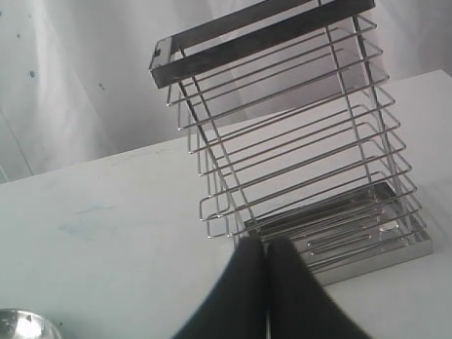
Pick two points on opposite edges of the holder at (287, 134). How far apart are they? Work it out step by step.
True size ~ 23.7 cm
Opposite edges: (252, 5), (344, 279)
Size in pixels = sqrt((344 - 252)**2 + (279 - 5)**2) = 289 px
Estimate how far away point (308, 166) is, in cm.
56.2
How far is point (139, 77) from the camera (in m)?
0.767
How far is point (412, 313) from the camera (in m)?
0.346
